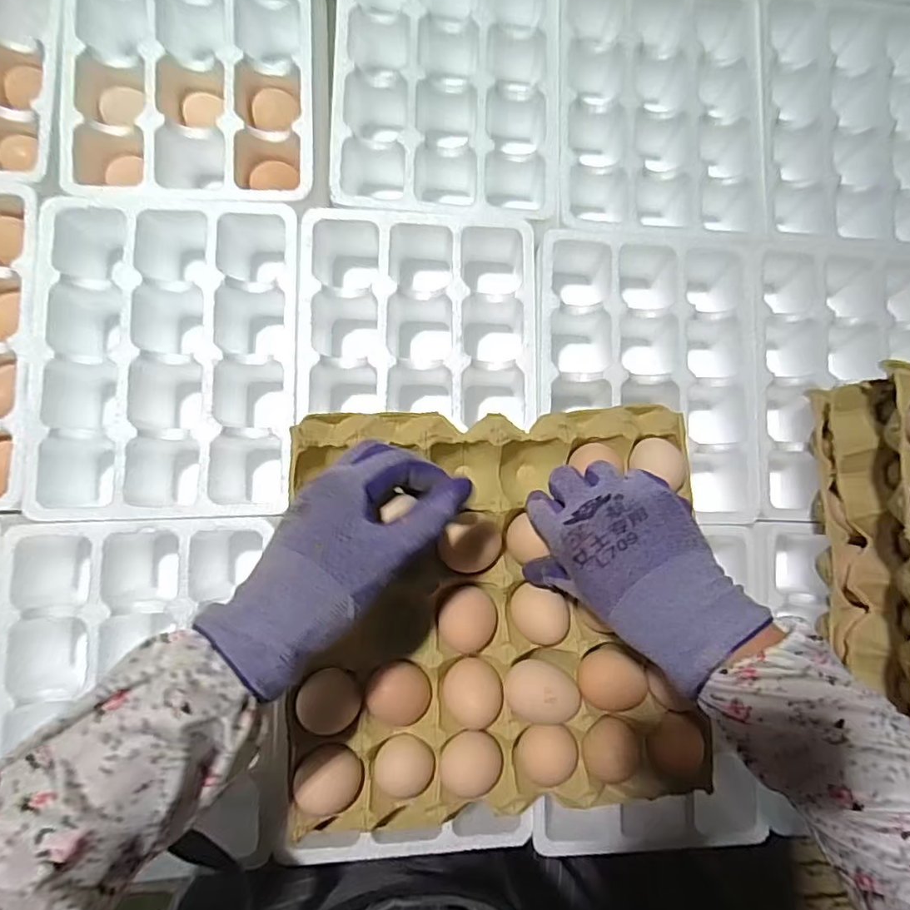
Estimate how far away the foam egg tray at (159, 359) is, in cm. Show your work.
Endpoints: (150, 205), (150, 518)
Actual span ≈ 25.7 cm
Span in the image = 518 - 205 = 313 px
Focal length ≈ 550 px
Distance from the camera = focal length × actual span / span in the image = 550 × 25.7 / 313 = 45.2 cm
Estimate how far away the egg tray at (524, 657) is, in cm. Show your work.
Endpoints: (429, 414), (429, 828)
Actual span ≈ 29.7 cm
Span in the image = 828 - 414 = 414 px
Distance from the camera = focal length × actual span / span in the image = 550 × 29.7 / 414 = 39.5 cm
